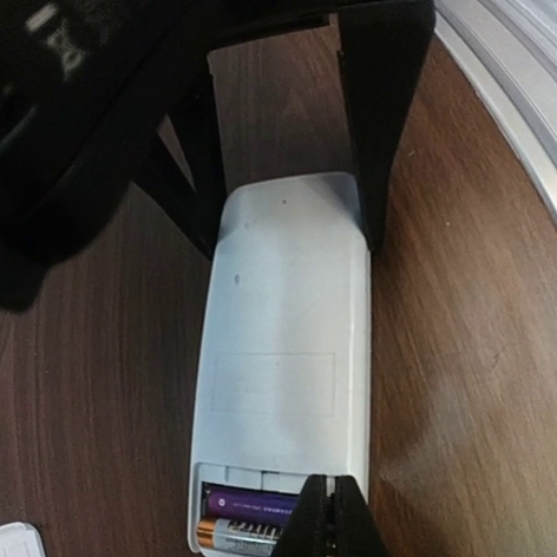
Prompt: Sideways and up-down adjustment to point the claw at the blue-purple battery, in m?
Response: left 0.018 m; down 0.012 m

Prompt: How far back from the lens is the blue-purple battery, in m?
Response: 0.099 m

